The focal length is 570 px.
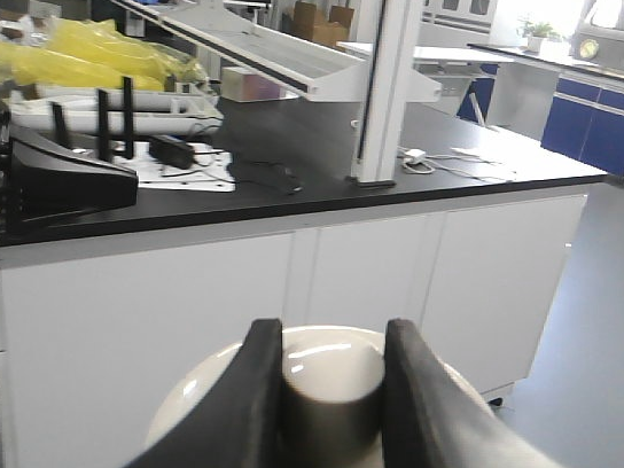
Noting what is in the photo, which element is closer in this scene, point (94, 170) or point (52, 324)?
point (94, 170)

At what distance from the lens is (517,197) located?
1.407 metres

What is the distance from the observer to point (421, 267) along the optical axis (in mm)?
1346

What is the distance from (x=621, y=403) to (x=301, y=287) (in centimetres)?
132.3

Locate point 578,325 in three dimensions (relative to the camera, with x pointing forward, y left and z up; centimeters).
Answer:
(231.0, -108.2, -37.1)

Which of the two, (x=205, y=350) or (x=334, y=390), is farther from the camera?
(x=205, y=350)

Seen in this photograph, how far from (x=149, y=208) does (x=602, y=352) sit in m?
1.859

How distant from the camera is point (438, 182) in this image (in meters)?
1.282

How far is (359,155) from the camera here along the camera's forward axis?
1.202m

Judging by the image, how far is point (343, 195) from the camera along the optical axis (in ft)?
3.737

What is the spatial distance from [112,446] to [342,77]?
2.773ft

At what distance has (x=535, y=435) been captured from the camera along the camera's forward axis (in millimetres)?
1706

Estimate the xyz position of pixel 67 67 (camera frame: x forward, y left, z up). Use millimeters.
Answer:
(1453, 613, 420)

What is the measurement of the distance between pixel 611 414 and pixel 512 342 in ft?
1.515

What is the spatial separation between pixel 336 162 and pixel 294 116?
17.93 inches

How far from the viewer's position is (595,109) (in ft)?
14.084

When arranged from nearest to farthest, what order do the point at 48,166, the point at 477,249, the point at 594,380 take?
the point at 48,166
the point at 477,249
the point at 594,380

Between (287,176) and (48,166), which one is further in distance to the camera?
(287,176)

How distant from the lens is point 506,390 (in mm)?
1797

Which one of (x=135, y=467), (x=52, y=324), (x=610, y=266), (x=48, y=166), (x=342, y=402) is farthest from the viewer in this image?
(x=610, y=266)

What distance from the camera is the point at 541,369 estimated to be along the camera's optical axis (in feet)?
6.565

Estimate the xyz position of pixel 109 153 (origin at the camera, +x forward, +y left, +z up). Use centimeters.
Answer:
(101.8, 35.6, 14.3)

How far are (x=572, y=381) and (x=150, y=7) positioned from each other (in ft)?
6.563
